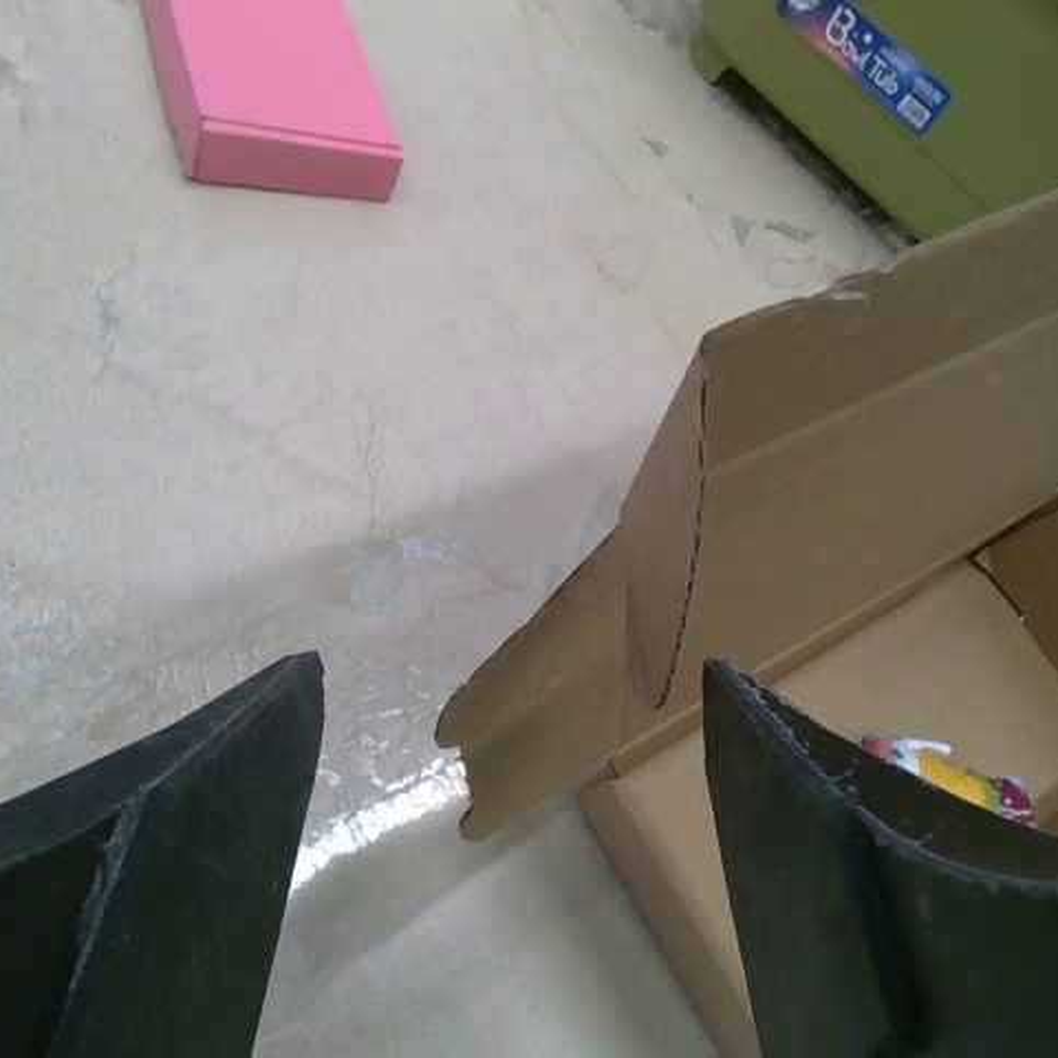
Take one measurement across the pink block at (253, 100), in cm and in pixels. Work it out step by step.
True size ≈ 8.8 cm
Edge pixels: (164, 100), (382, 100)
Size in pixels = 382 - 164 = 218 px
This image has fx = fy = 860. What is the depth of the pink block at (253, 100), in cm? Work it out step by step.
Depth = focal length * true size / size in pixels = 860 * 8.8 / 218 = 34.7 cm
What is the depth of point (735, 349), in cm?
13.3
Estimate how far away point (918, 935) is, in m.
0.064
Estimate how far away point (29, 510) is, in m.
0.243
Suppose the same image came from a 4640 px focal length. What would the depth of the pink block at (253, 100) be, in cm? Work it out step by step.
Depth = focal length * true size / size in pixels = 4640 * 8.8 / 218 = 187.3 cm
